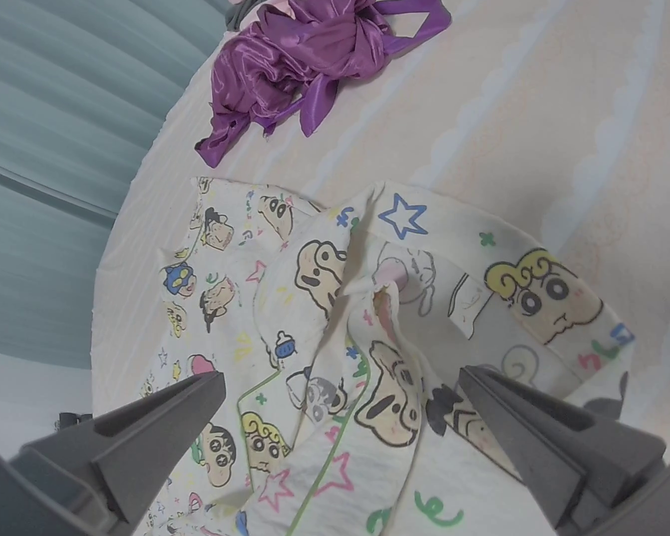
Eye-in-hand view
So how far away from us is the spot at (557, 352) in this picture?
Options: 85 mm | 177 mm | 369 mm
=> 85 mm
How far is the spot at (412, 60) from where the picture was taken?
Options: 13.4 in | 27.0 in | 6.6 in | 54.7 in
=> 6.6 in
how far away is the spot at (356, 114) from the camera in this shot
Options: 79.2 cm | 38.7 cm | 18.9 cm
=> 18.9 cm
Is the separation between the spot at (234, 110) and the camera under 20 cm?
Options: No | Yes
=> No
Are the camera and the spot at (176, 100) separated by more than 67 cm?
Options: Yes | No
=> Yes
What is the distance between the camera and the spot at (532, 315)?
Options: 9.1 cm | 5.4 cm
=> 9.1 cm
